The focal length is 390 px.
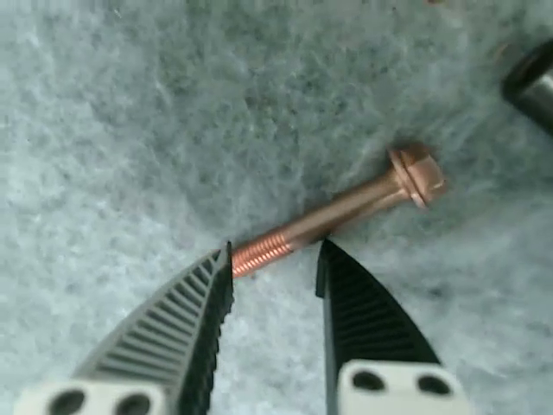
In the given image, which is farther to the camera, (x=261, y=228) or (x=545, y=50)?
(x=261, y=228)

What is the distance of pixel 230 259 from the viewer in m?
0.13

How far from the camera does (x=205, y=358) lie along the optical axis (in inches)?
3.74

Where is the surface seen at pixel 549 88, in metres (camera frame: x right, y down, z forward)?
(0.074, -0.034, 0.106)

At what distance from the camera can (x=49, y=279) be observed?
0.17 metres

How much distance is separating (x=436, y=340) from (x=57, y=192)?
161mm

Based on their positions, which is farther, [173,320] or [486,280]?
[486,280]

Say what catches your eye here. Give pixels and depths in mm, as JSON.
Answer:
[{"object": "copper bolt", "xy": [346, 206], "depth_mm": 135}]

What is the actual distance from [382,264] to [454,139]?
50 mm

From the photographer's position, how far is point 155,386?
72 millimetres

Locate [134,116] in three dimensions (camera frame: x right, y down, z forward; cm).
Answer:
(-5.2, -3.5, 14.2)

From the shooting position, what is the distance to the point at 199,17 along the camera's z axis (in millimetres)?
127

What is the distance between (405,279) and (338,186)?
43mm

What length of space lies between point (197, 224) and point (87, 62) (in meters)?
0.07

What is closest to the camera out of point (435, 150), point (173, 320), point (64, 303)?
point (173, 320)

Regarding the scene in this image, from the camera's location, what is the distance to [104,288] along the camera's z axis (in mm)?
167

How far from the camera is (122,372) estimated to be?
3.19 inches

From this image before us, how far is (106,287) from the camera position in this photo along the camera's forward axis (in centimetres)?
16.7
